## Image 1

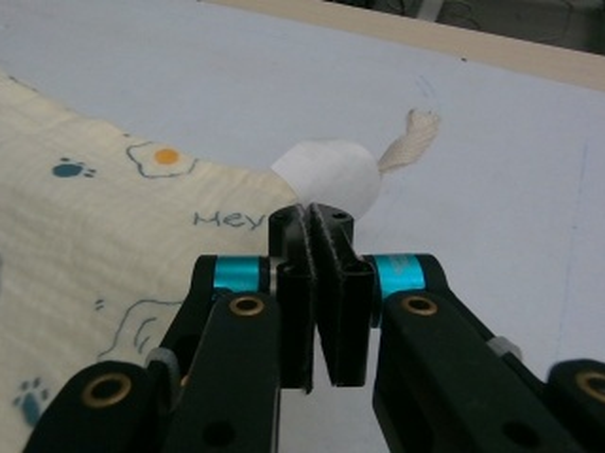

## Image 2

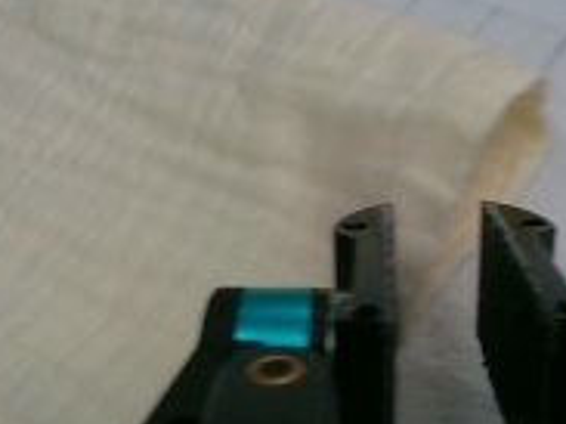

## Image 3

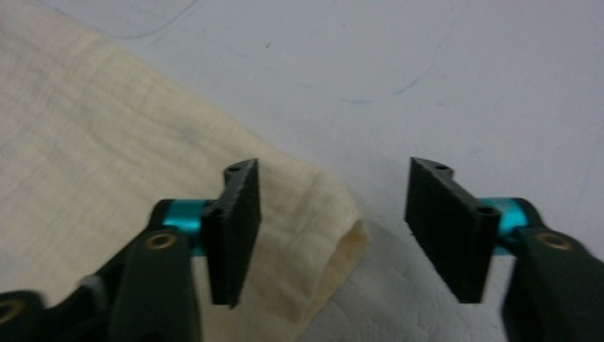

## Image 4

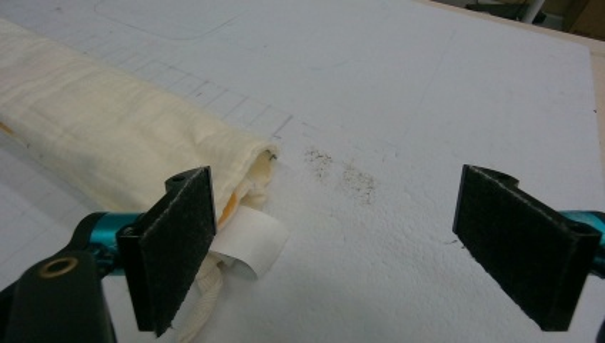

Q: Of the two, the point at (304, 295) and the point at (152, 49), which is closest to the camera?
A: The point at (304, 295).
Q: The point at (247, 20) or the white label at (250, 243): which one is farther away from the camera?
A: The point at (247, 20).
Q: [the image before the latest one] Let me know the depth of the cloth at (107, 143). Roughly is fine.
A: 14 centimeters.
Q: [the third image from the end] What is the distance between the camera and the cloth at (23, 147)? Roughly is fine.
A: 17 centimeters.
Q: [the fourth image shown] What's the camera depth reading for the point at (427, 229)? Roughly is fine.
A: 17 centimeters.
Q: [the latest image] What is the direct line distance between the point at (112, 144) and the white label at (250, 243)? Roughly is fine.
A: 9 centimeters.
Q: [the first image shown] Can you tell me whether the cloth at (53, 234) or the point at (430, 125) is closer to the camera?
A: The cloth at (53, 234).
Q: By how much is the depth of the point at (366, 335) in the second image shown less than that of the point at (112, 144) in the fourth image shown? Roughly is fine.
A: 9 centimeters.
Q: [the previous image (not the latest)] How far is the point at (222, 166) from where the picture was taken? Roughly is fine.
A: 11 centimeters.
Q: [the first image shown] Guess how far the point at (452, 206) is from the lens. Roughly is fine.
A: 19 centimeters.
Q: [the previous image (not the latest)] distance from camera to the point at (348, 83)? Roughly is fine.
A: 14 centimeters.
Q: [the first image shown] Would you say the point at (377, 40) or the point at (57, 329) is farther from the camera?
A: The point at (377, 40).
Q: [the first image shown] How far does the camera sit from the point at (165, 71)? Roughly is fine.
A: 25 centimeters.
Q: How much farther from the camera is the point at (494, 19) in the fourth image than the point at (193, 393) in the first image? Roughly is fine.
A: 29 centimeters.
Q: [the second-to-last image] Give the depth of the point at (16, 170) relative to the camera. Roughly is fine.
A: 14 centimeters.
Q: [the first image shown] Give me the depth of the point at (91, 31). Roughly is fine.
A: 28 centimeters.
